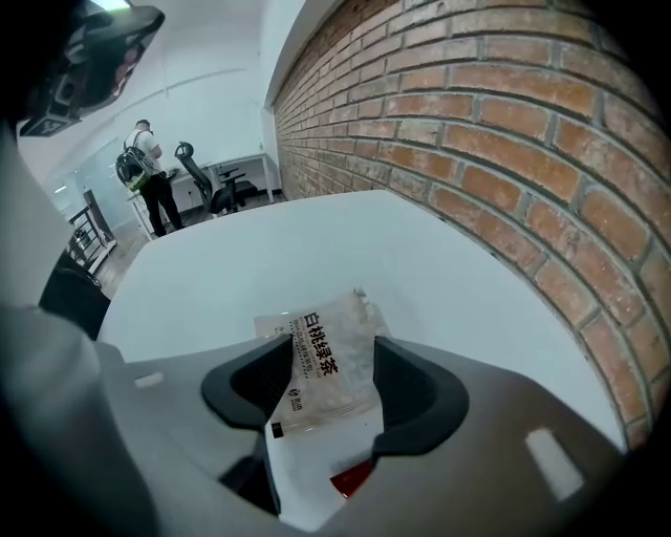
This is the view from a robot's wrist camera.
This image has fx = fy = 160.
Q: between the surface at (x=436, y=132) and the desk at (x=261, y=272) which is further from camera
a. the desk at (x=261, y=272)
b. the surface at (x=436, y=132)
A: b
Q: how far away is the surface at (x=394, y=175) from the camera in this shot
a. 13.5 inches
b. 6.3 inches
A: a
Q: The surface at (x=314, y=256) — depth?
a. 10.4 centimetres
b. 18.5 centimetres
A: b
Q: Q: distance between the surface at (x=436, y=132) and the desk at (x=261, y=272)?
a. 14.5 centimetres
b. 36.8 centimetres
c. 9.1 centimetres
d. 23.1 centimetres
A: b
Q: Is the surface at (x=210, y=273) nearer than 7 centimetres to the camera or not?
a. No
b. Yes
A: a
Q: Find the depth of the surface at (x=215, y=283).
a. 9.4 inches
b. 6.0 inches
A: b
